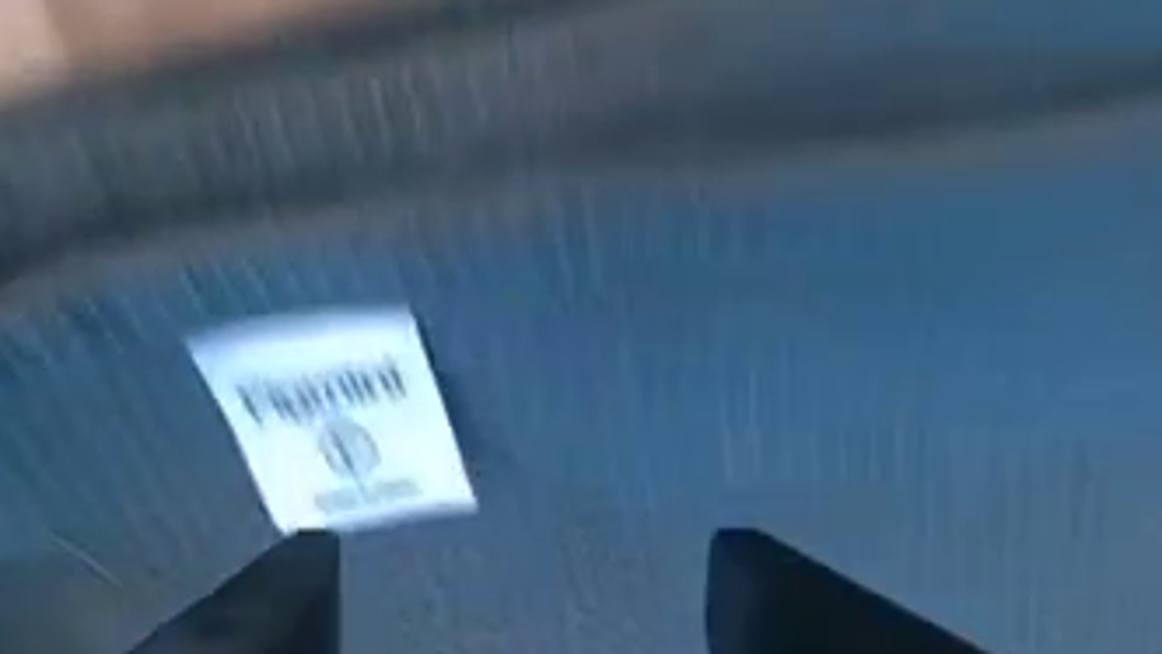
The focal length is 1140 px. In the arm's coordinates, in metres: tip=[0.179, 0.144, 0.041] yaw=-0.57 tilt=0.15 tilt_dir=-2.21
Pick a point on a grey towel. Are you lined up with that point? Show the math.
Grey towel: at (999, 386)
Going straight down, the gripper lands at: (527, 420)
Gap right in the picture ≈ 0.056 m
Gap up in the picture ≈ 0.004 m
Picture right, in the arm's axes = (cos(yaw), sin(yaw)) = (cos(-0.57), sin(-0.57)) = (0.842, -0.540)
Picture up, in the arm's axes = (-sin(yaw), cos(yaw)) = (0.540, 0.842)
Move = gap right × picture right + gap up × picture up = 0.056 × (0.842, -0.540) + 0.004 × (0.540, 0.842) = (0.049, -0.027) m
New position = tip + move = (0.179, 0.144) + (0.049, -0.027) = (0.228, 0.117) m
Length of the move = √(0.049² + (-0.027)²) = 0.056 m
Lined up (within 0.02 m)? 0.056 ≥ 0.02, so no
